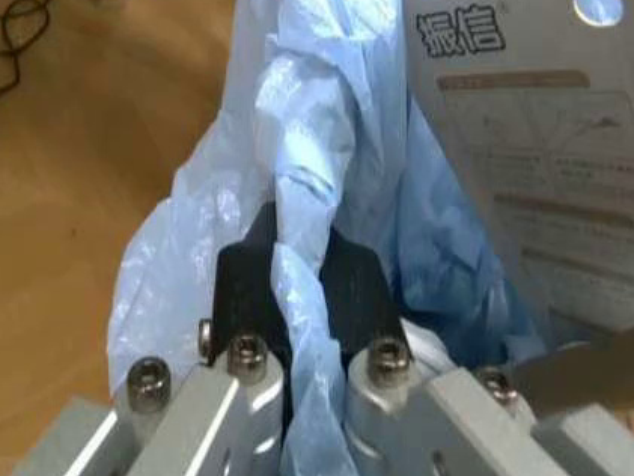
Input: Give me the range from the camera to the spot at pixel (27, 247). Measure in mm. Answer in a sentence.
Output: Along the camera's viewing axis, the spot at pixel (27, 247) is 835mm out.
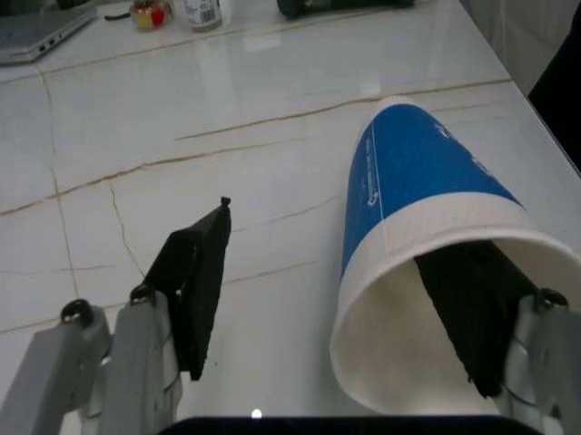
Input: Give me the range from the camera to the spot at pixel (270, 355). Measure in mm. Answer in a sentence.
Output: Along the camera's viewing axis, the spot at pixel (270, 355) is 142mm out.
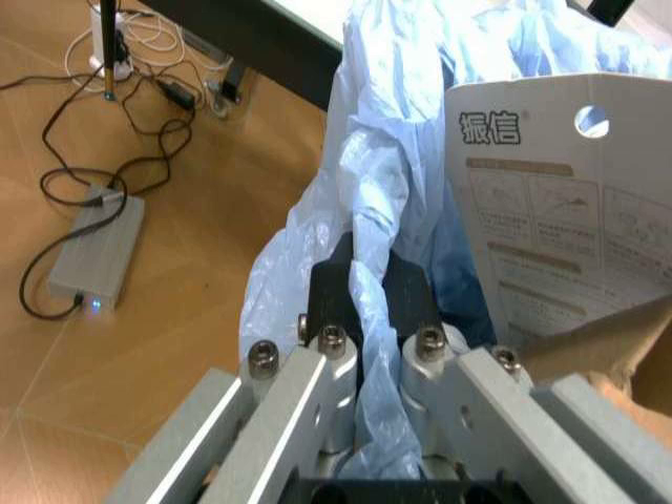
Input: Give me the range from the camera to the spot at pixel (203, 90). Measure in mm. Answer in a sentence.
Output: Along the camera's viewing axis, the spot at pixel (203, 90) is 1334mm out.
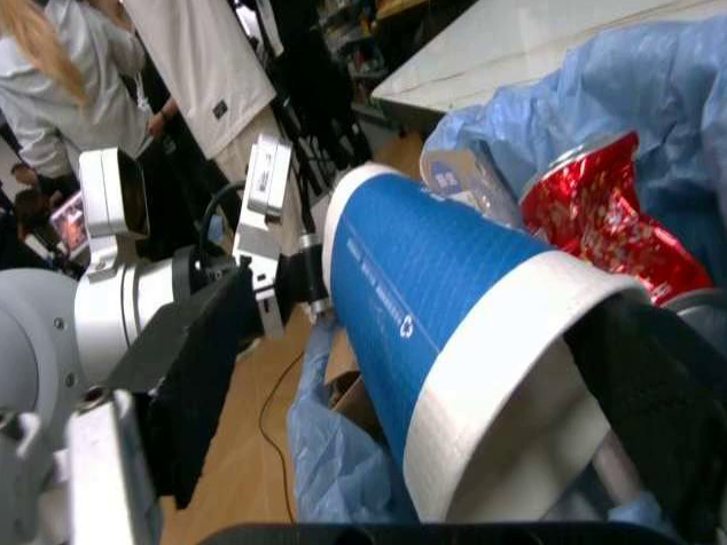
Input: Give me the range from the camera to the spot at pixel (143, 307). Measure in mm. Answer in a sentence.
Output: Along the camera's viewing axis, the spot at pixel (143, 307) is 233mm out.
